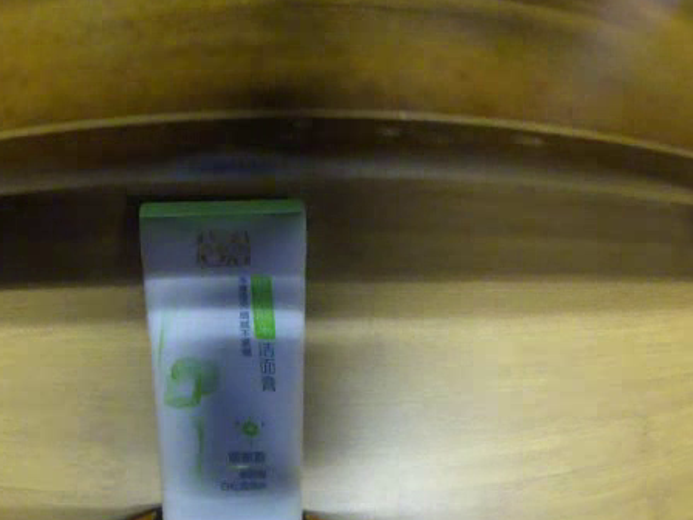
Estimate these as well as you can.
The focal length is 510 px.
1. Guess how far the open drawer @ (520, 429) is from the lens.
16.1 cm
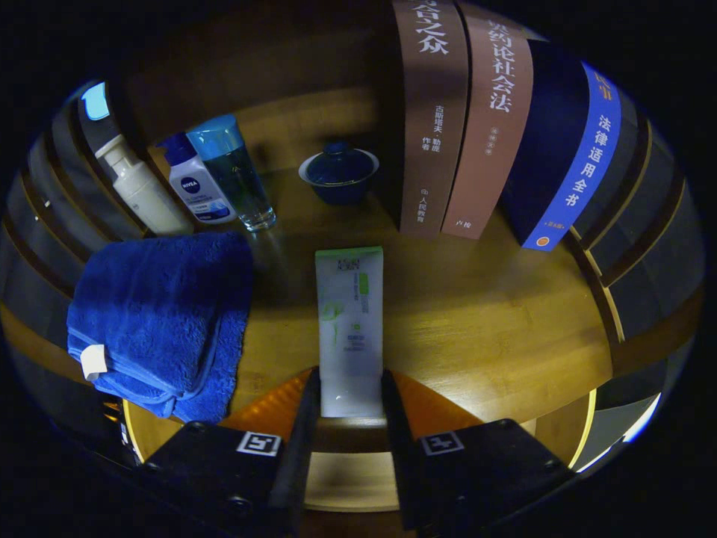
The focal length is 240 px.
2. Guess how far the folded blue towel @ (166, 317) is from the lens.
11.4 cm
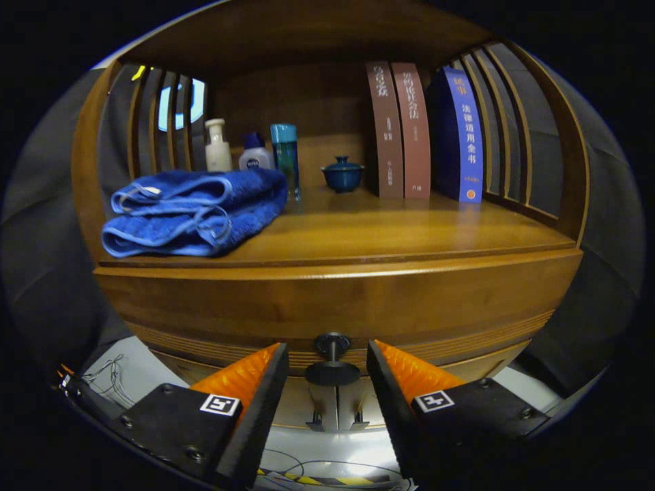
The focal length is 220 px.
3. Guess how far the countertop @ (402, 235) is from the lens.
16.6 cm
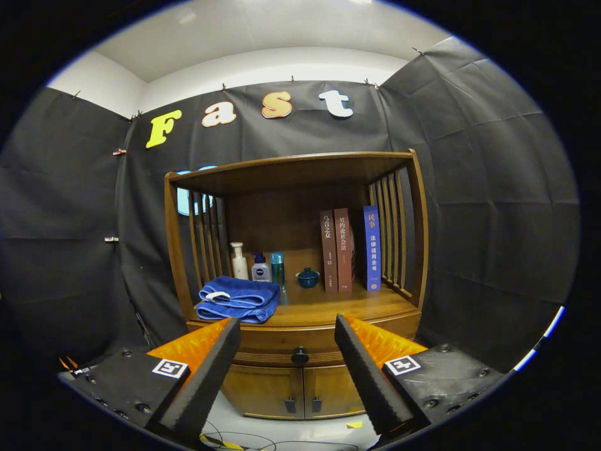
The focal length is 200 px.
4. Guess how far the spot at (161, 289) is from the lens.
104.1 cm
